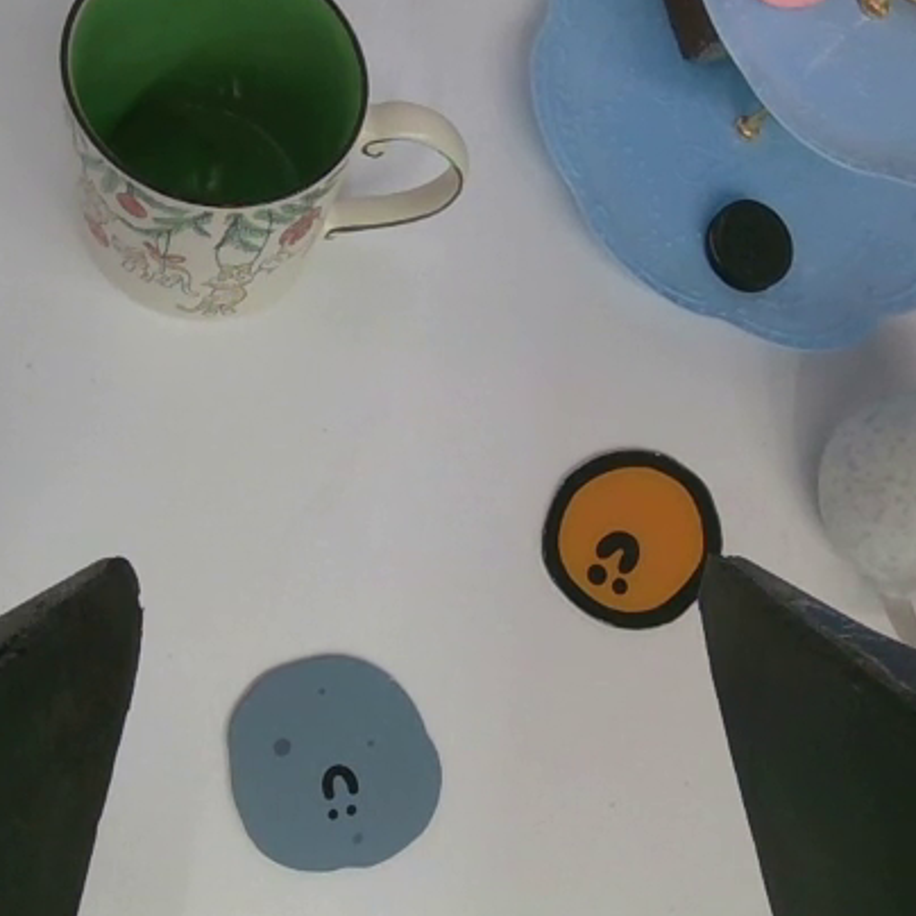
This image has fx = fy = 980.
**Which way, left or right, should the blue-grey coaster seen at x=329, y=744 be dragged across the image to reach the orange coaster seen at x=629, y=538?**
right

**Horizontal direction for moving the green mug to the orange coaster seen at x=629, y=538? (left/right)**
right

**Is the blue-grey coaster seen at x=329, y=744 narrow enough to be grasped by fingers that can open only to 5 centimetres? Write 1 for yes and 0 for no.**
0

**Does the orange coaster seen at x=629, y=538 need to move down or up in the image so that it reaches the blue-grey coaster seen at x=329, y=744?**
down

